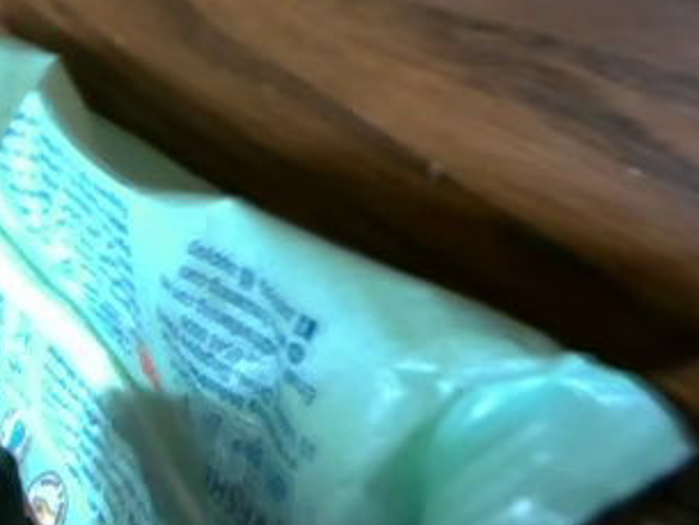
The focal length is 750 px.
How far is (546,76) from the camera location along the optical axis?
6.9 centimetres

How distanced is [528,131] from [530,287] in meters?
0.015

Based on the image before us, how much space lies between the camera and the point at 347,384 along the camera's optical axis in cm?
6.7

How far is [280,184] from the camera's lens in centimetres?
9.5

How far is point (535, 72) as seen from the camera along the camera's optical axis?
0.070 metres

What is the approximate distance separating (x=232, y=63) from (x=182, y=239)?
29mm

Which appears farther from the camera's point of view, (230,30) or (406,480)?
(230,30)

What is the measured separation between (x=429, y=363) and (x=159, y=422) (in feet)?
0.130

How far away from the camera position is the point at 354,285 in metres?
0.068

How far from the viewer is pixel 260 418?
7.4 centimetres

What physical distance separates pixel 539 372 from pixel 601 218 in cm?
1.7

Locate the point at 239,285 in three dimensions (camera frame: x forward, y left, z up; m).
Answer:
(0.073, 0.011, -0.002)

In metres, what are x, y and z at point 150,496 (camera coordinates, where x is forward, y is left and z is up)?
(0.088, 0.024, -0.028)

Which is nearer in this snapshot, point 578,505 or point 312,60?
point 578,505

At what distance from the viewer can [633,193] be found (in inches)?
2.68

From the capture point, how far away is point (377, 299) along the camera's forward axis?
0.067m

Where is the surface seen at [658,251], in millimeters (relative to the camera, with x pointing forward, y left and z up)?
(68, -25, 1)

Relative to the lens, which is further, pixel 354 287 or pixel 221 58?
pixel 221 58

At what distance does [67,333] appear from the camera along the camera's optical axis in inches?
3.83
